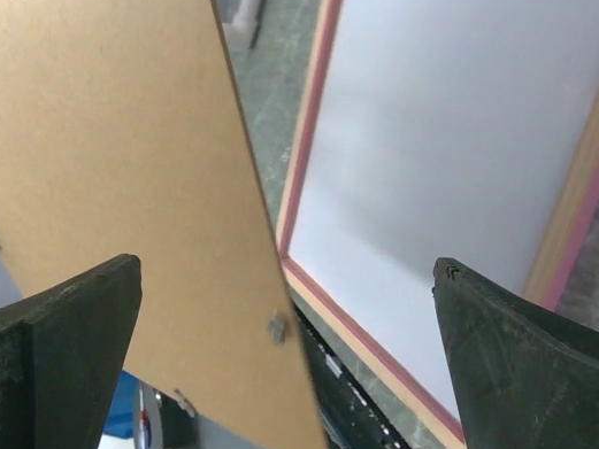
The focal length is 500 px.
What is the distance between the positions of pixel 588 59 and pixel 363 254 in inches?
10.35

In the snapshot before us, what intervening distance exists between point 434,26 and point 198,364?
326 mm

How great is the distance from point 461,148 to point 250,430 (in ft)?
0.850

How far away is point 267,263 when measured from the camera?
0.194 metres

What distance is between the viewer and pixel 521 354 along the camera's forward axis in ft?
0.294

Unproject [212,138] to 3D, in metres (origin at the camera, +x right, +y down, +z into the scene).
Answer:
(-0.030, -0.030, 0.173)

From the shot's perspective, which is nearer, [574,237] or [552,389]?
[552,389]

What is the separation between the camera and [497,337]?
10.0 centimetres

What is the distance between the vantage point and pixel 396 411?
46.7 cm

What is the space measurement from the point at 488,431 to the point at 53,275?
1.058 ft

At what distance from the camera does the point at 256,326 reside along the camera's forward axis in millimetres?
224

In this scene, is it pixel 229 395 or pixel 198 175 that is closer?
pixel 198 175

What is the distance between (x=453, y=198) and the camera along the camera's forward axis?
1.316 feet

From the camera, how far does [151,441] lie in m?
0.942

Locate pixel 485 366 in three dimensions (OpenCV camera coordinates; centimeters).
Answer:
(4.0, 3.0, 10.7)

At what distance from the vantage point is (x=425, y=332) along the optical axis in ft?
1.415

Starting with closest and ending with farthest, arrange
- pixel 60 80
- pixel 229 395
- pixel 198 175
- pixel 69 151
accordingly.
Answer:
pixel 198 175
pixel 60 80
pixel 69 151
pixel 229 395

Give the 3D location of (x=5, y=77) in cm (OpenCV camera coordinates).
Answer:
(-14.3, -7.2, 23.9)

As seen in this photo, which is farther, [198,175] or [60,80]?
[60,80]

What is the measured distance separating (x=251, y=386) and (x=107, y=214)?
0.114 meters

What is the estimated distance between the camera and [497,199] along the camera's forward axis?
36.7cm

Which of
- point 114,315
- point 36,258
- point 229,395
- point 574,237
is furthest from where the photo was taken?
point 36,258

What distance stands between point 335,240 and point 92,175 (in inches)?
13.12
